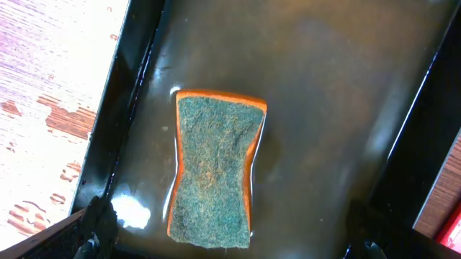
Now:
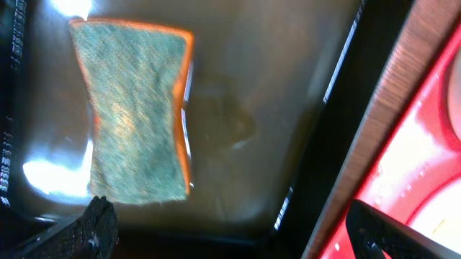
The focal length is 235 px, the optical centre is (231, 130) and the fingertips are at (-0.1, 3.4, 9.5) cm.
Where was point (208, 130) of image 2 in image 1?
[271, 184]
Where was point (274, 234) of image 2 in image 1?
out of view
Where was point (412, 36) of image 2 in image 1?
out of view
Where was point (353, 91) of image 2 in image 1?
[418, 160]
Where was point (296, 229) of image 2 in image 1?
out of view
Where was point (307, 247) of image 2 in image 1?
out of view
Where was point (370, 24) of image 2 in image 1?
[437, 96]
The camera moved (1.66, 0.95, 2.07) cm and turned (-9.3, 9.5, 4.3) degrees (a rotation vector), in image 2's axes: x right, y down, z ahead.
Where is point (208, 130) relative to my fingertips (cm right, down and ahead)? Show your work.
Same point in image 1: (271, 184)
Lens distortion: small
With the camera's turn undone = (271, 184) rotated by (9.3, -9.5, -4.3) degrees = (234, 143)
Parallax in x = 234 - 208 = 26 px
Pixels from centre = 234 - 231 = 3 px
Depth = (focal length * move right - pixels from centre * move ahead) / parallax = (235 * 1.66 - 3 * 2.07) / 26 = (390.1 - 6.21) / 26 = 383.89 / 26 = 14.8 cm
Right of the camera = (x - centre x) * depth / focal length = (208 - 231) * 14.8 / 235 = -1.4 cm
Down from the camera = (y - centre y) * depth / focal length = (130 - 130) * 14.8 / 235 = 0.0 cm
From the fingertips = (right, down, depth) - fingertips = (-1.4, 0.0, 14.8) - (-0.1, 3.4, 9.5) = (-1.3, -3.4, 5.3) cm
Between the fingers? no
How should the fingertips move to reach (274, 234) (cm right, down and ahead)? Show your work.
Same point in image 1: out of view, so can't triangulate
Depth ~ 17.8 cm
Right of the camera = (x - centre x) * depth / focal length = (274 - 231) * 17.8 / 235 = 3.3 cm
Down from the camera = (y - centre y) * depth / focal length = (234 - 130) * 17.8 / 235 = 7.9 cm
From the fingertips = (right, down, depth) - fingertips = (3.3, 7.9, 17.8) - (-0.1, 3.4, 9.5) = (3.4, 4.5, 8.3) cm
Between the fingers? no
